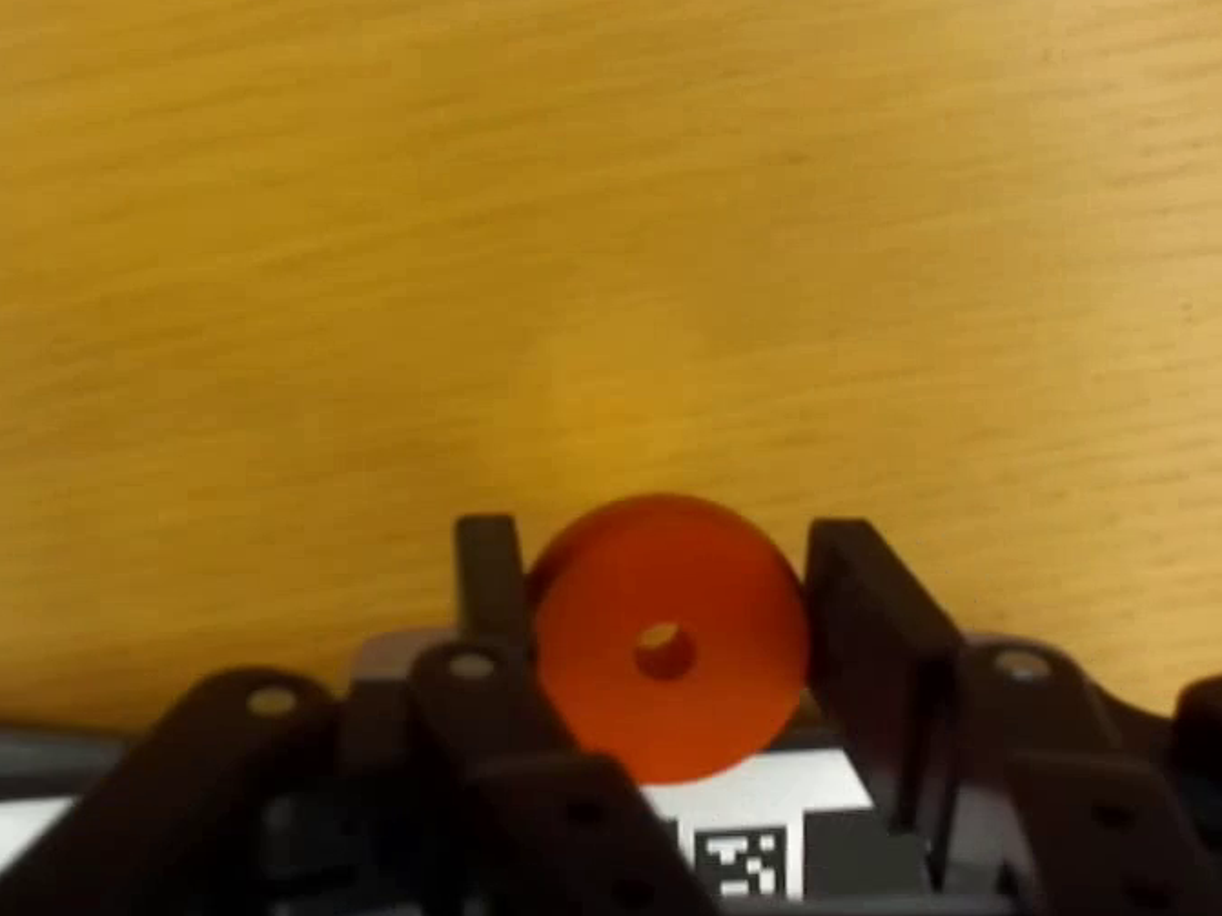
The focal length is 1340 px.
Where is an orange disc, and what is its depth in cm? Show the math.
Pixel: (667, 589)
Edges: (657, 496), (686, 781)
Span in the image = √((686 - 657)² + (781 - 496)²) = 286 px
Physical span ≈ 3.7 cm
Distance from the camera = focal length · physical span / span in the image = 1340 · 3.7 / 286 = 17.3 cm
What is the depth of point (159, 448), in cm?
22.4
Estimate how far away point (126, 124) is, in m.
0.210
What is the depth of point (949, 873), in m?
0.123
